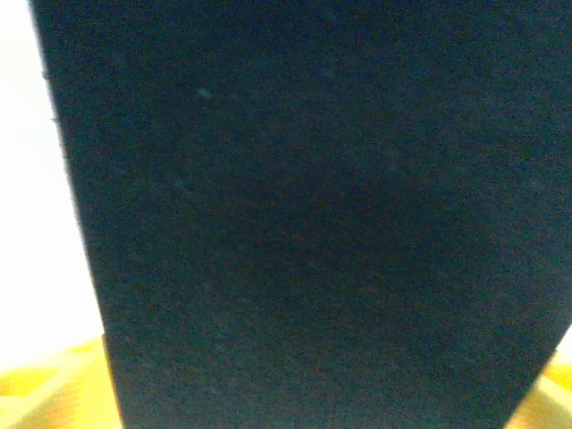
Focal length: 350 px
| sensor-to-point at x=445, y=355 distance (centimeters) | 12.4 |
| sensor-to-point at x=447, y=343 distance (centimeters) | 12.2 |
| sensor-to-point at x=87, y=361 distance (centimeters) | 7.3 |
| sensor-to-point at x=75, y=370 distance (centimeters) | 6.9 |
